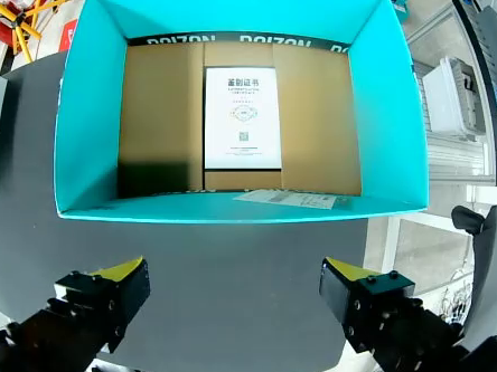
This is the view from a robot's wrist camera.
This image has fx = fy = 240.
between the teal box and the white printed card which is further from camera the white printed card
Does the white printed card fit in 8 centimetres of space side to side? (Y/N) N
